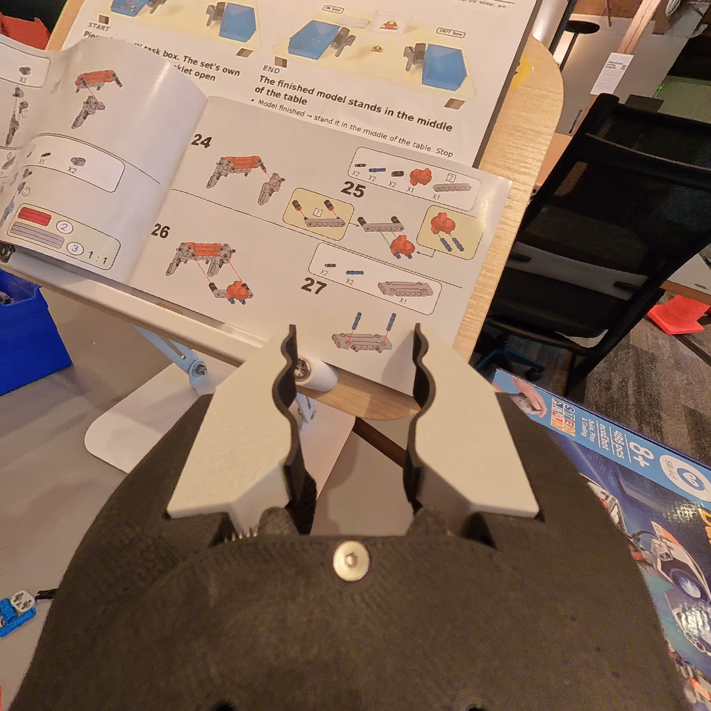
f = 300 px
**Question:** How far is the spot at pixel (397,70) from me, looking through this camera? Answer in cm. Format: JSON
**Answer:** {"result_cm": 17.0}

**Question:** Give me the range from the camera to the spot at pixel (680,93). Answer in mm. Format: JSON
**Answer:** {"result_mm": 4899}

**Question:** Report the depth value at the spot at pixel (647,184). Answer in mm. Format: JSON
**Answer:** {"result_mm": 702}

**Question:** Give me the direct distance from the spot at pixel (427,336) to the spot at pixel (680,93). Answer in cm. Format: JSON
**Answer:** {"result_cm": 833.6}

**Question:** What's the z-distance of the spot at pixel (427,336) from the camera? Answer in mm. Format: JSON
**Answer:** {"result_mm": 122}

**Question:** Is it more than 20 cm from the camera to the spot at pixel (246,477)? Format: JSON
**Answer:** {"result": false}

